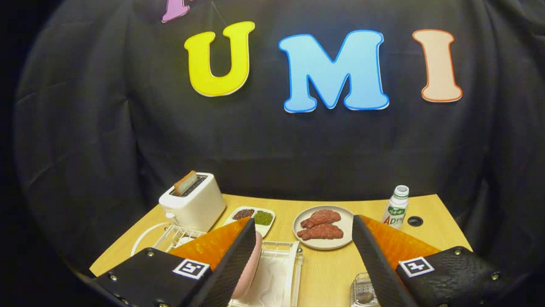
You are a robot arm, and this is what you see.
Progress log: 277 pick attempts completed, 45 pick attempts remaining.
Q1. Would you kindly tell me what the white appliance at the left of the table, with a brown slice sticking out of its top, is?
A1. It is a toaster.

Q2. I need to know if the black cloth at (301, 143) is closer than 63 in to the camera.
A2. yes

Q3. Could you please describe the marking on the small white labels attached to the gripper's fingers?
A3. Black, blocky square-style marker patterns

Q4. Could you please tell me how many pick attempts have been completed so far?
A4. So far, 277 pick attempts have been completed.

Q5. Let me know the depth of point (267, 236).
A5. 22.3 in

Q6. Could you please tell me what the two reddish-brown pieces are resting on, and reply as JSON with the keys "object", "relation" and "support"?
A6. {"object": "two reddish-brown pieces", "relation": "on", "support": "round plate"}

